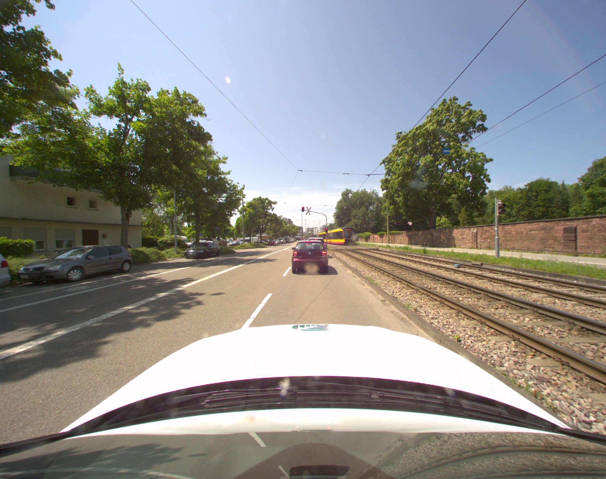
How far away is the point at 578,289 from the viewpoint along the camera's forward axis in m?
6.49

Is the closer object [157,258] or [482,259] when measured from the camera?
[482,259]

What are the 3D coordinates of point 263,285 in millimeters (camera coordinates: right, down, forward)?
(-1420, 1520, 7300)

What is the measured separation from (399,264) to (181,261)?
1593 centimetres

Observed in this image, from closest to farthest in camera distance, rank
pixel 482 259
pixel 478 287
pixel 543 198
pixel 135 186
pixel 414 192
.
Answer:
1. pixel 478 287
2. pixel 482 259
3. pixel 135 186
4. pixel 414 192
5. pixel 543 198

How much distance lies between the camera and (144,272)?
38.9 feet

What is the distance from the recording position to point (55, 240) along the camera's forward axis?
17941mm

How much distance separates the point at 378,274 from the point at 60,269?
12.8 metres

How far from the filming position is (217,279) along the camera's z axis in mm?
8587

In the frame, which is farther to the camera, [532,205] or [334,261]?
[532,205]

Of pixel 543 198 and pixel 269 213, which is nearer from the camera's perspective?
pixel 269 213

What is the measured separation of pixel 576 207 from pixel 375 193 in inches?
1737

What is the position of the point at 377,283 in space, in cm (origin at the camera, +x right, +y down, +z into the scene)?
(221, 141, 715)

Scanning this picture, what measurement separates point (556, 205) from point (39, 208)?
94.1 metres

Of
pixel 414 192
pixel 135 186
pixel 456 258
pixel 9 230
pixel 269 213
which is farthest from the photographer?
pixel 269 213

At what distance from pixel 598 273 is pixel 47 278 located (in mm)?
19073

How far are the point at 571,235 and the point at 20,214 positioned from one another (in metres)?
35.1

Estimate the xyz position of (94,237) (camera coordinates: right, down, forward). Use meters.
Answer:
(-19.41, -0.08, 20.65)

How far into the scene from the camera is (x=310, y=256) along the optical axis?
382 inches

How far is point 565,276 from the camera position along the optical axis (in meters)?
7.62

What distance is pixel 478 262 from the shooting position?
454 inches

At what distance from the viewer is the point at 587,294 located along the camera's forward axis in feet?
19.4

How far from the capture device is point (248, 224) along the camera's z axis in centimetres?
4485
